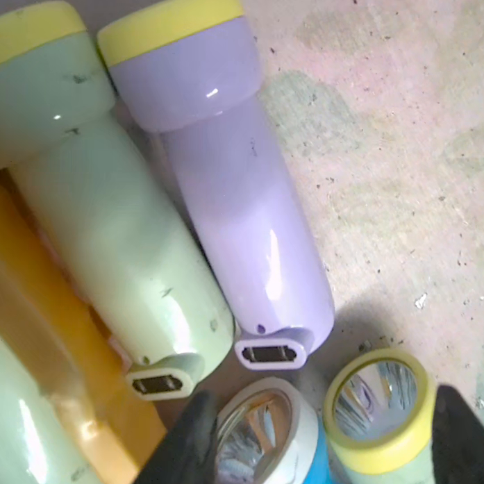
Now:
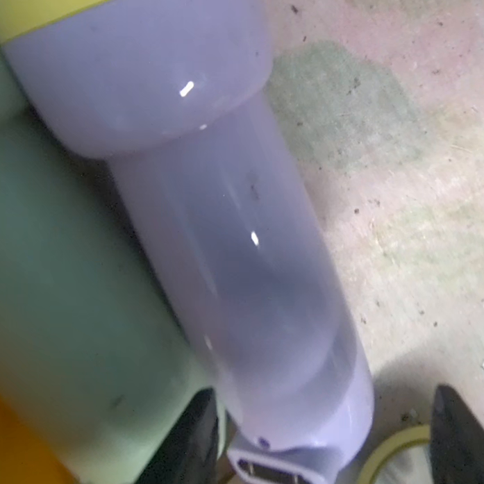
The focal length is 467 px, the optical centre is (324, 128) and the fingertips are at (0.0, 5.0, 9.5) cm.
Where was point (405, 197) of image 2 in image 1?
[351, 175]
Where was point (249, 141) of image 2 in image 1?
[248, 121]
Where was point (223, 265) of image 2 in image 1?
[235, 196]
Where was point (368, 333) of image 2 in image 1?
[331, 278]
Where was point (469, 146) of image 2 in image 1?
[392, 139]
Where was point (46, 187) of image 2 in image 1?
[126, 153]
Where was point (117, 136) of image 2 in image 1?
[171, 117]
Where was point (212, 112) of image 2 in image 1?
[225, 105]
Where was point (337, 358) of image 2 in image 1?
[308, 264]
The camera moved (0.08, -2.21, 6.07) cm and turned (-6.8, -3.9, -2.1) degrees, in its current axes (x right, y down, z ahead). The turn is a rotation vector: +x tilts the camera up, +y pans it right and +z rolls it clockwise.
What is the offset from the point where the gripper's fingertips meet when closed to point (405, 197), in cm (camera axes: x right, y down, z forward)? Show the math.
Same point in image 1: (351, 175)
Lens distortion: small
Without the rotation = (351, 175) rotated by (6.8, 3.9, 2.1) degrees = (382, 121)
Parallax in y = 121 - 197 = -76 px
Pixels from centre = 121 - 128 = -7 px
Depth = (focal length * move down - pixels from centre * move ahead) / parallax = (467 * (-2.21) - (-7) * 6.07) / (-76) = (-1032.07 - (-42.49)) / (-76) = -989.58 / (-76) = 13.0 cm
Right of the camera = (x - centre x) * depth / focal length = (405 - 324) * 13.0 / 467 = 2.3 cm
Down from the camera = (y - centre y) * depth / focal length = (197 - 128) * 13.0 / 467 = 1.9 cm
Offset = (right, down, depth) - fingertips = (2.3, 1.9, 13.0) - (0.0, 5.0, 9.5) = (2.3, -3.1, 3.5) cm
Would closing now pinch that exact spot? no
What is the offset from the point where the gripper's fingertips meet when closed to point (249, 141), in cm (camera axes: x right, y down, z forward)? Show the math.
Same point in image 1: (248, 121)
Lens distortion: small
Without the rotation = (248, 121) rotated by (6.8, 3.9, 2.1) degrees = (281, 63)
Parallax in y = 63 - 141 = -78 px
Pixels from centre = 63 - 128 = -65 px
Depth = (focal length * move down - pixels from centre * move ahead) / parallax = (467 * (-2.21) - (-65) * 6.07) / (-78) = (-1032.07 - (-394.55)) / (-78) = -637.52 / (-78) = 8.2 cm
Right of the camera = (x - centre x) * depth / focal length = (249 - 324) * 8.2 / 467 = -1.3 cm
Down from the camera = (y - centre y) * depth / focal length = (141 - 128) * 8.2 / 467 = 0.2 cm
Offset = (right, down, depth) - fingertips = (-1.3, 0.2, 8.2) - (0.0, 5.0, 9.5) = (-1.3, -4.8, -1.3) cm
Would closing now pinch that exact spot? no
